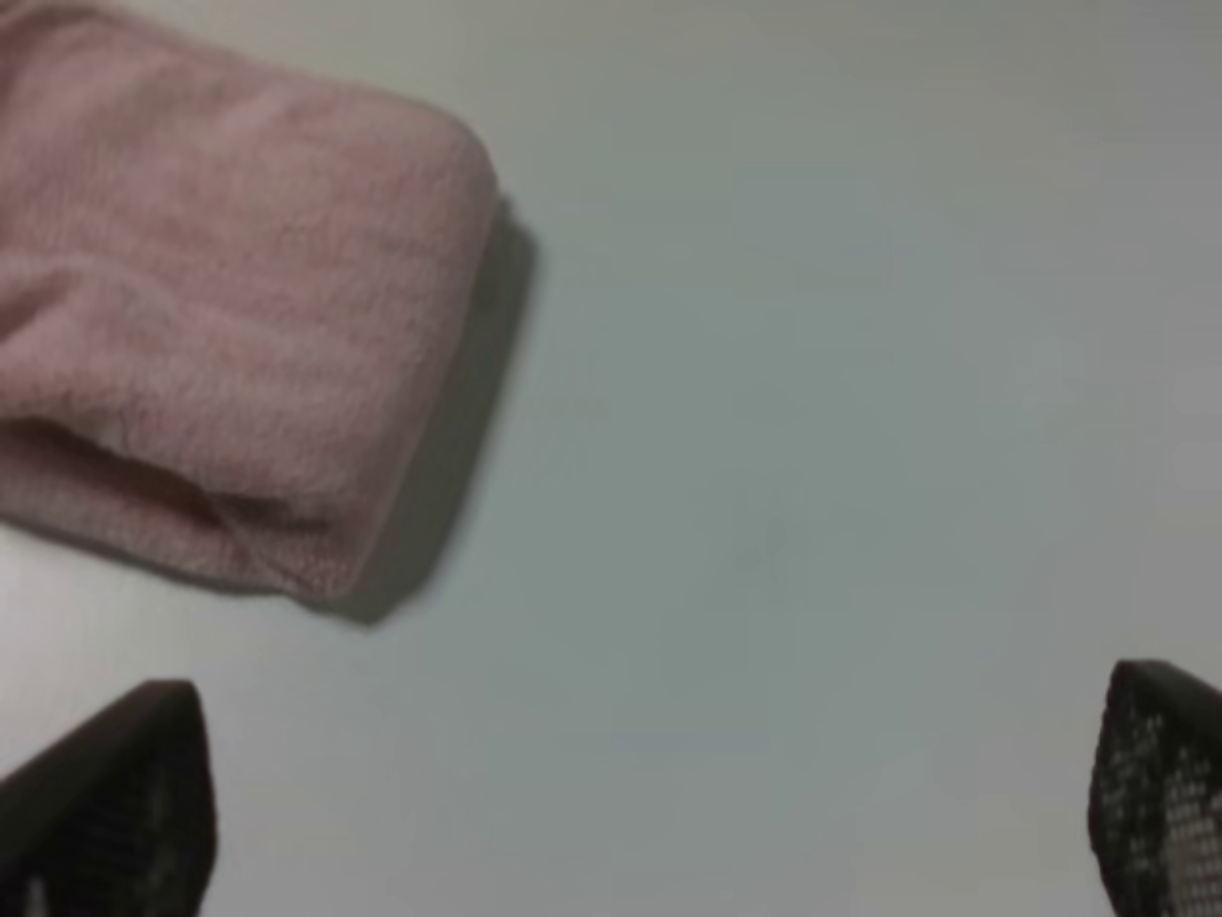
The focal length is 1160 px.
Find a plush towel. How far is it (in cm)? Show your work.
Pixel: (243, 239)
Edges: (114, 547), (261, 65)
Size in the image = sqrt((261 - 114)^2 + (547 - 65)^2) = 504 px
Physical size ≈ 17.5 cm
Depth = focal length * physical size / size in the image = 1160 * 17.5 / 504 = 40.3 cm
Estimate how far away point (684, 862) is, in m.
0.361
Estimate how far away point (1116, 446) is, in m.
0.443
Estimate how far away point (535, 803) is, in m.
0.362
